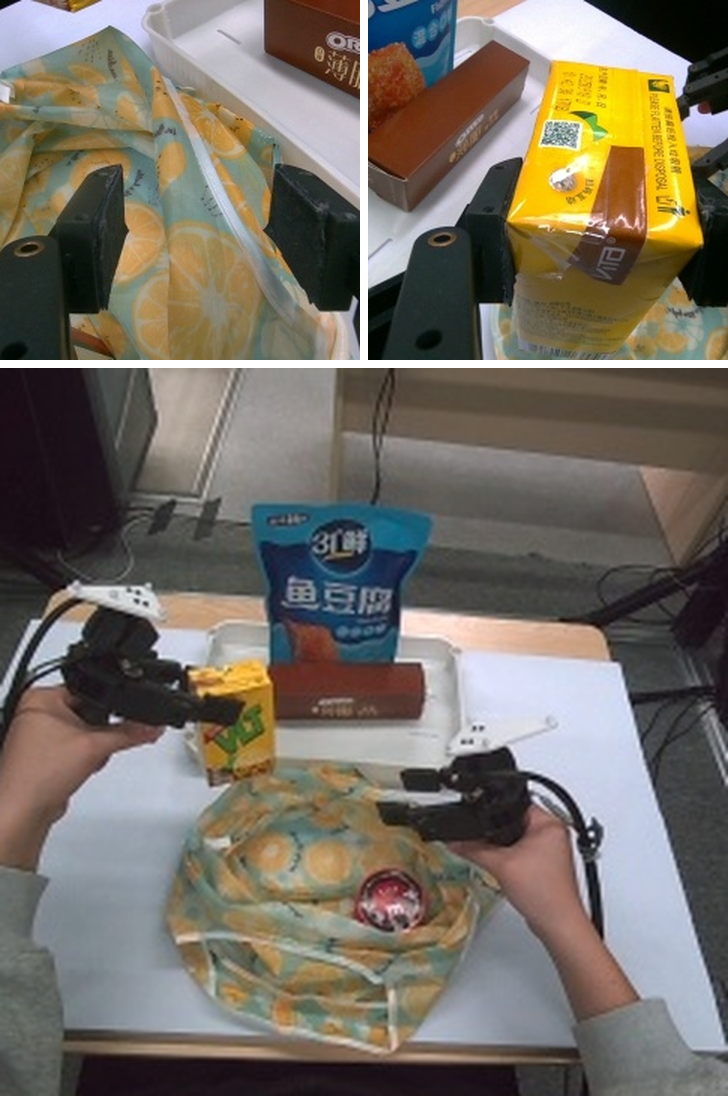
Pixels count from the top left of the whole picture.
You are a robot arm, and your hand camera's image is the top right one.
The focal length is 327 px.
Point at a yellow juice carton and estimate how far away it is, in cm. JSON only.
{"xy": [604, 197], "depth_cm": 7.7}
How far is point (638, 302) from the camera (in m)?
0.091
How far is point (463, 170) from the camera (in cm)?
31.1
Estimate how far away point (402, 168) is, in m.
0.235
